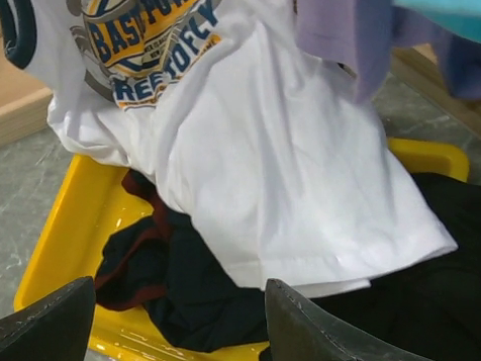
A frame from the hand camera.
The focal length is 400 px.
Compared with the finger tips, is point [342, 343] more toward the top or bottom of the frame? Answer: Point [342, 343] is nearer the bottom of the frame than the finger tips.
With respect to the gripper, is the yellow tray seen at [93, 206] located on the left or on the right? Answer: Left, that's it.
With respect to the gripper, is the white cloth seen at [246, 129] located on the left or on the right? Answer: Right, that's it.
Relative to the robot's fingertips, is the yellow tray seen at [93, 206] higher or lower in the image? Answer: The yellow tray seen at [93, 206] is higher in the image.
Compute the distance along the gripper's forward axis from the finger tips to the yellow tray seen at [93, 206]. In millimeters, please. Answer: About 246 millimeters along the axis.
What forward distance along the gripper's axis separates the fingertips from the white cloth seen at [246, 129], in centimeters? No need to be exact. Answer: Roughly 20 centimeters ahead of the tips.
